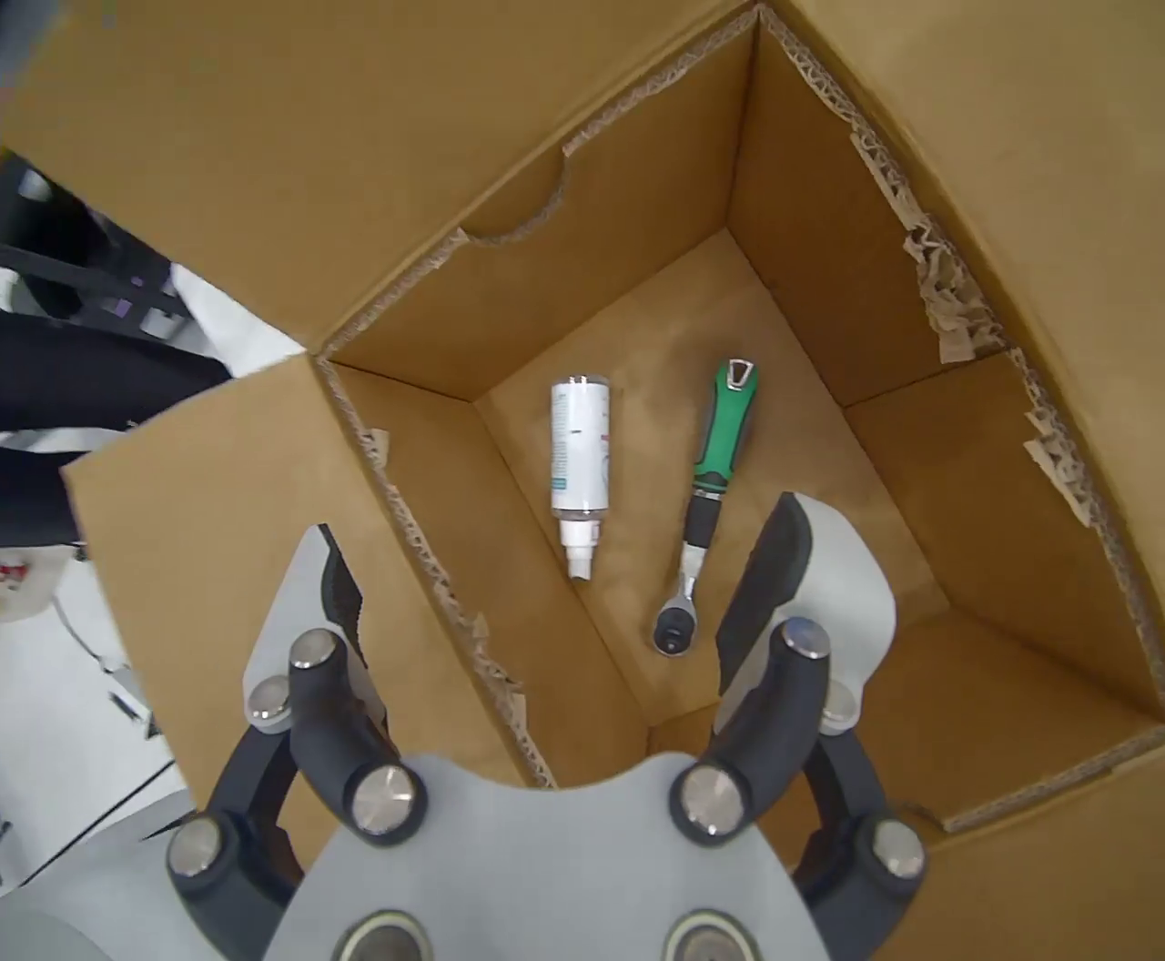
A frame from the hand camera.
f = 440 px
Q: Do you know how wide the small bottle is?
A: 0.038 m
Q: What is the longest measurement of the small bottle?
A: 0.142 m
Q: What is the distance between the camera and the small bottle?
A: 0.294 m
